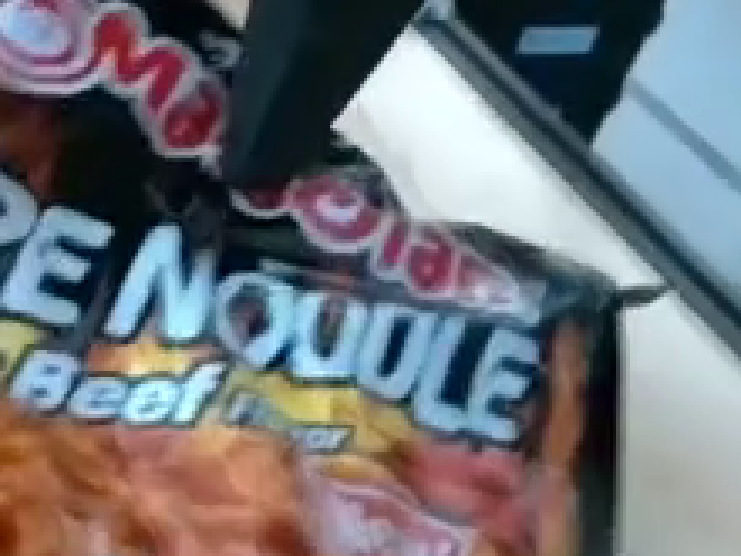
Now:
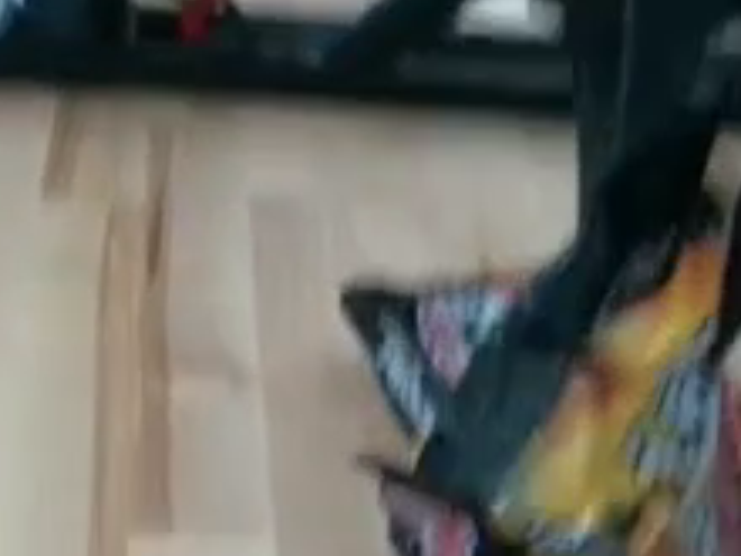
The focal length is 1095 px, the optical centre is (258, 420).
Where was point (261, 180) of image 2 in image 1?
out of view
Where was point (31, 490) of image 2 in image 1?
out of view
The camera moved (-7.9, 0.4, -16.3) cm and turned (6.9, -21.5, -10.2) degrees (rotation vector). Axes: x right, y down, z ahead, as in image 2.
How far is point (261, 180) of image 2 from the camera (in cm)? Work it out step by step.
In image 1: out of view, so can't triangulate
Estimated depth ≈ 48.0 cm
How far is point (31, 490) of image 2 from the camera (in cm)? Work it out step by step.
In image 1: out of view, so can't triangulate
Estimated depth ≈ 33.1 cm
